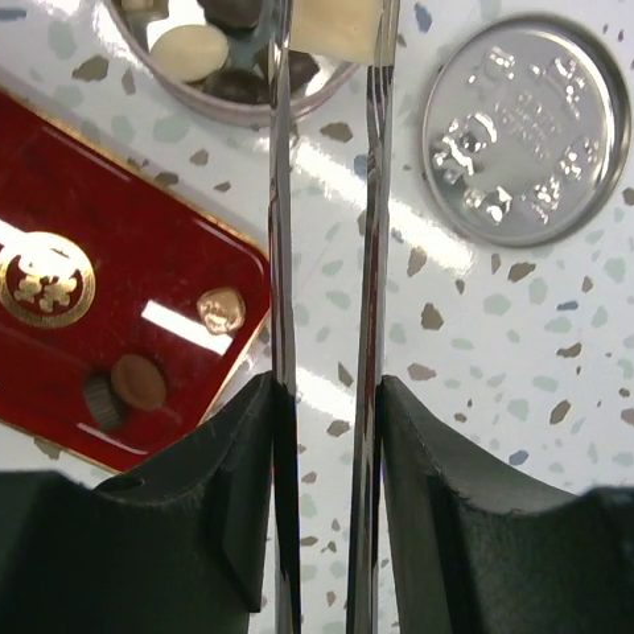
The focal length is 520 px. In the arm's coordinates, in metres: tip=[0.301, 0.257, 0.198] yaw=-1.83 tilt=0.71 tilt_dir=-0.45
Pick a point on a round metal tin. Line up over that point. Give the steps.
Round metal tin: at (526, 126)
Going straight down, the gripper lands at: (283, 300)
Error right in the image ≈ 0.153 m
Error up in the image ≈ 0.108 m
Image right, in the arm's axes = (cos(yaw), sin(yaw)) = (cos(-1.83), sin(-1.83)) = (-0.256, -0.967)
Image up, in the arm's axes = (-sin(yaw), cos(yaw)) = (0.967, -0.256)
Move = error right × image right + error up × image up = 0.153 × (-0.256, -0.967) + 0.108 × (0.967, -0.256) = (0.065, -0.176) m
Target = tip + move = (0.301, 0.257) + (0.065, -0.176) = (0.366, 0.081) m
Length of the move = √(0.065² + (-0.176)²) = 0.188 m
Lined up to begin with (within 0.02 m)? 0.188 ≥ 0.02, so no
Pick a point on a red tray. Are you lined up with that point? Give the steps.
Red tray: at (0, 185)
Going straight down, the gripper lands at: (283, 300)
Error right in the image ≈ -0.157 m
Error up in the image ≈ 0.068 m
Image right, in the arm's axes = (cos(yaw), sin(yaw)) = (cos(-1.83), sin(-1.83)) = (-0.256, -0.967)
Image up, in the arm's axes = (-sin(yaw), cos(yaw)) = (0.967, -0.256)
Move = error right × image right + error up × image up = -0.157 × (-0.256, -0.967) + 0.068 × (0.967, -0.256) = (0.106, 0.134) m
Target = tip + move = (0.301, 0.257) + (0.106, 0.134) = (0.407, 0.391) m
Length of the move = √(0.106² + 0.134²) = 0.171 m
Lined up (within 0.02 m)? 0.171 ≥ 0.02, so no
